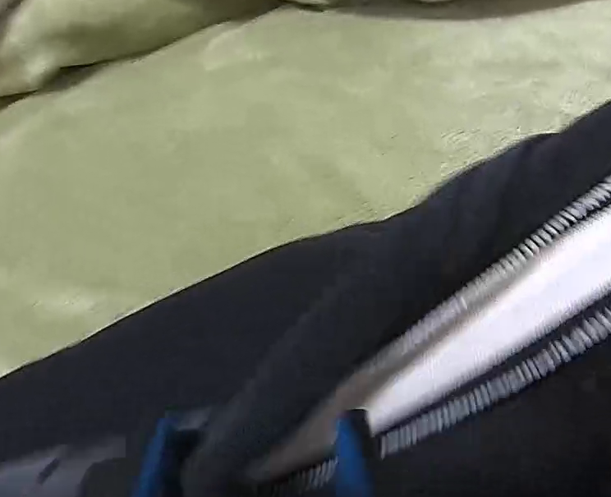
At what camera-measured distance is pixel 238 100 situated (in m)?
0.271

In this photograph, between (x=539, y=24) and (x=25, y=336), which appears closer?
(x=25, y=336)

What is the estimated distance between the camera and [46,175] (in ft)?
0.905

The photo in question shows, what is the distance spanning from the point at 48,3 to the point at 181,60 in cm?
12.3

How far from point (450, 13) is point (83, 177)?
0.813 feet

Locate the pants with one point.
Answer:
(327, 327)

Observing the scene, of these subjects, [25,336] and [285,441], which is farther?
[25,336]

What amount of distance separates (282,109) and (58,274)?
138 mm

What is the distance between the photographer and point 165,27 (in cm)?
34.0

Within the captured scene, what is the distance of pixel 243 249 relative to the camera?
0.196 metres

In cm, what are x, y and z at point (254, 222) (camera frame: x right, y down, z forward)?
(-2.0, -1.1, 20.5)

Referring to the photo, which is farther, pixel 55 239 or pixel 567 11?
pixel 567 11

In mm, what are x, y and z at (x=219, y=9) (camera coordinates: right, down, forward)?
(-59, -178, 342)

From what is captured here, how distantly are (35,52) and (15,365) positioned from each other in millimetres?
269

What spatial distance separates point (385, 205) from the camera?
7.72 inches

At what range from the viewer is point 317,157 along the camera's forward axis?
8.82 inches

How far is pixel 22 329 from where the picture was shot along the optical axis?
0.198 metres

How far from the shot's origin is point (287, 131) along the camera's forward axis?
24.1cm
